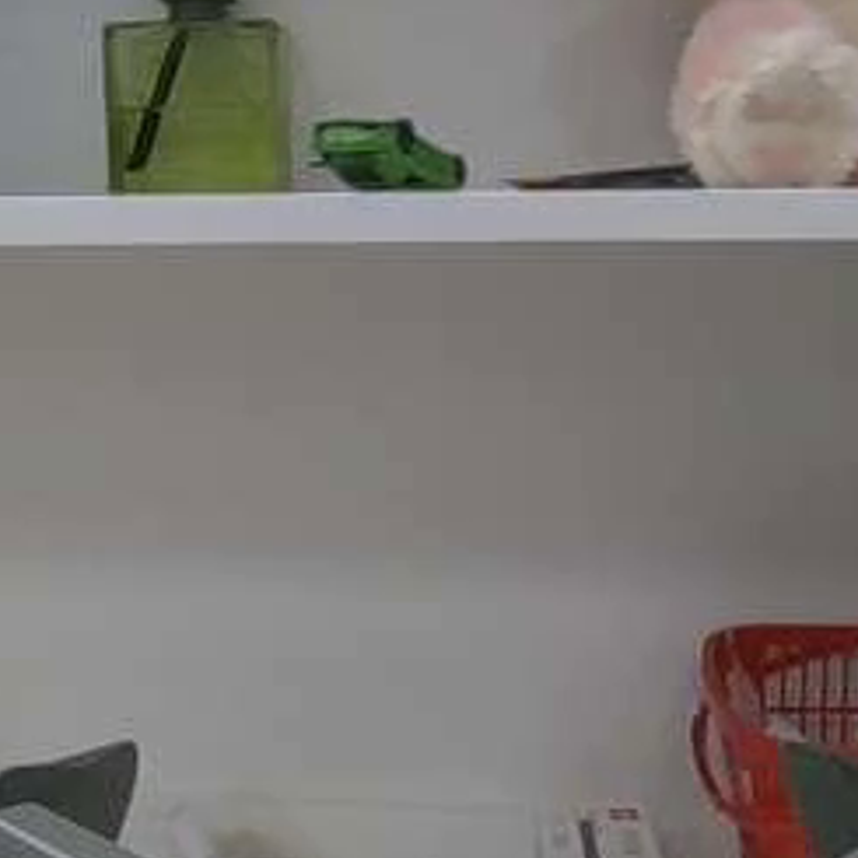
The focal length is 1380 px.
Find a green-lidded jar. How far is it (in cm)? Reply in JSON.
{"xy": [197, 106], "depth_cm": 70.2}
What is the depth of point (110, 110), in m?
0.71
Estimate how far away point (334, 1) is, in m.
0.72
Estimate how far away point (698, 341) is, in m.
0.73
